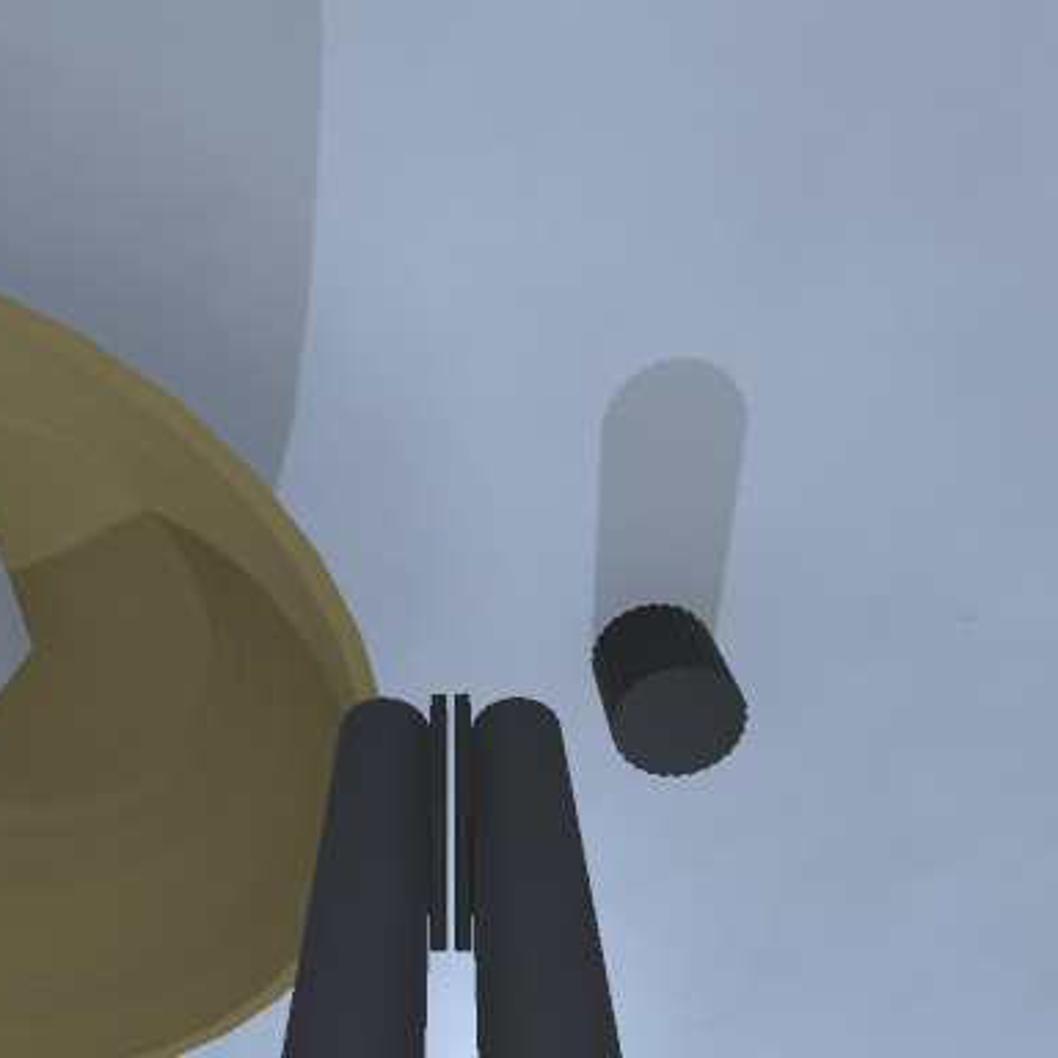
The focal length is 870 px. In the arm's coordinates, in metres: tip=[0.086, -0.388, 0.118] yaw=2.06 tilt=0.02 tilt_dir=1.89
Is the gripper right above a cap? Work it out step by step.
Cap: at (668, 692)
Spot straight below the gripper: (445, 566)
Offset right in the picture ≈ 0.035 m
Offset up in the picture ≈ -0.013 m
Picture right, in the arm's axes = (cos(yaw), sin(yaw)) = (cos(2.06), sin(2.06)) = (-0.470, 0.883)
Picture up, in the arm's axes = (-sin(yaw), cos(yaw)) = (-0.883, -0.470)
Move = offset right · picture right + offset up · picture up = 0.035 · (-0.470, 0.883) + (-0.013) · (-0.883, -0.470) = (-0.005, 0.037) m
Goal = tip + move = (0.086, -0.388) + (-0.005, 0.037) = (0.081, -0.351) m
Length of the move = √((-0.005)² + 0.037²) = 0.037 m
Lined up (within 0.02 m)? 0.037 ≥ 0.02, so no
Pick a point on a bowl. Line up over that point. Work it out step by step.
Bowl: at (111, 734)
Spot straight below the gripper: (445, 566)
Offset right in the picture ≈ -0.061 m
Offset up in the picture ≈ -0.032 m
Picture right, in the arm's axes = (cos(yaw), sin(yaw)) = (cos(2.06), sin(2.06)) = (-0.470, 0.883)
Picture up, in the arm's axes = (-sin(yaw), cos(yaw)) = (-0.883, -0.470)
Move = offset right · picture right + offset up · picture up = -0.061 · (-0.470, 0.883) + (-0.032) · (-0.883, -0.470) = (0.057, -0.039) m
Goal = tip + move = (0.086, -0.388) + (0.057, -0.039) = (0.143, -0.427) m
Length of the move = √(0.057² + (-0.039)²) = 0.069 m
Lined up before moving (within 0.02 m)? 0.069 ≥ 0.02, so no
